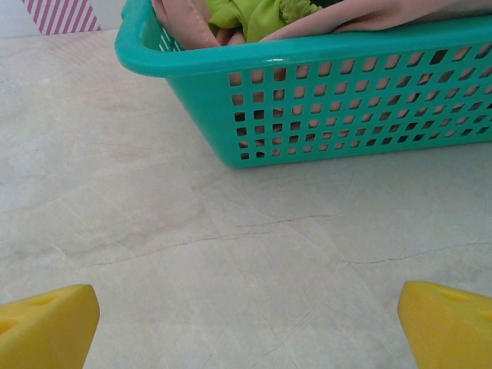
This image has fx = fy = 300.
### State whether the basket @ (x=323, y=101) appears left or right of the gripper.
Right

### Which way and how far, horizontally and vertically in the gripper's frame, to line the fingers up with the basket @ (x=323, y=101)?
4.1 centimetres to the right; 4.2 centimetres up

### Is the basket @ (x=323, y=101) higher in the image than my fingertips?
Yes

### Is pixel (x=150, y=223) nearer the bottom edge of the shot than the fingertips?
No

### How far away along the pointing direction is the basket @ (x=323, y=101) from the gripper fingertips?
9.4 centimetres

